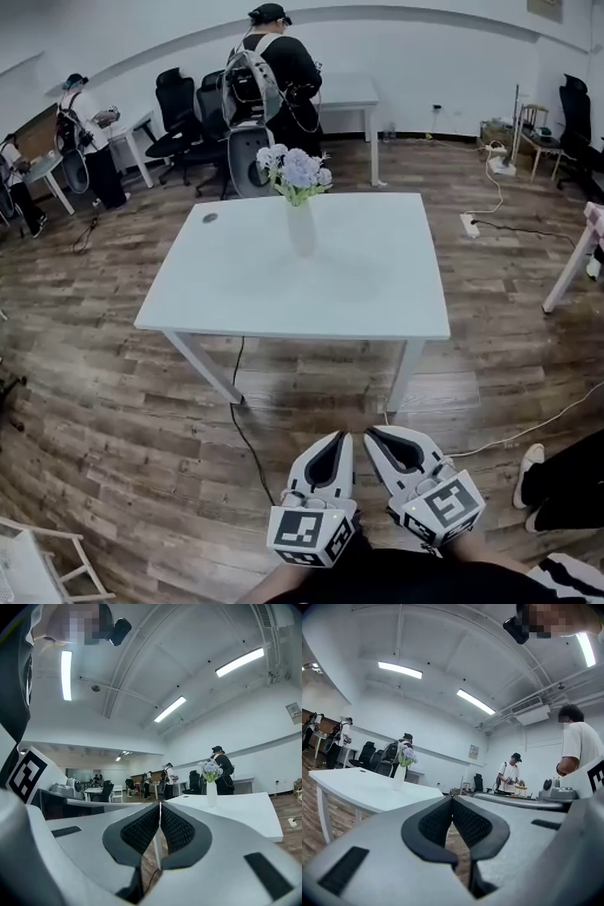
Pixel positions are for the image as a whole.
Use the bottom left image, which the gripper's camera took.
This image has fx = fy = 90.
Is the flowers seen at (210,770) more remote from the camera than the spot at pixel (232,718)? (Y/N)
N
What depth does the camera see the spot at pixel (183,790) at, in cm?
315.2
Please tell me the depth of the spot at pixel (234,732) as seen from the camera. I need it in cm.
194.2
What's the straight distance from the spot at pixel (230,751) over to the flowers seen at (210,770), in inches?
100.5
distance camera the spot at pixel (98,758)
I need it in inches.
232.6
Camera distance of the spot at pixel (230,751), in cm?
207.7
